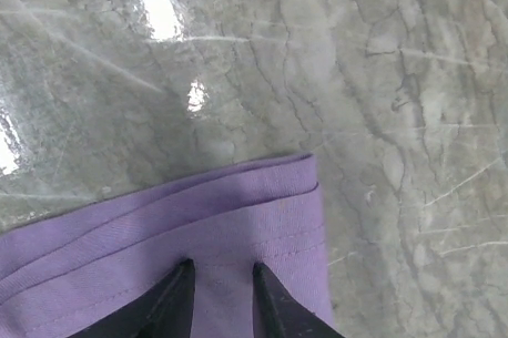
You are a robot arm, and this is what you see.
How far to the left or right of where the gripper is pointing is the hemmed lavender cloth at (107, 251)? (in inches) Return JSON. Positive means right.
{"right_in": -1.5}

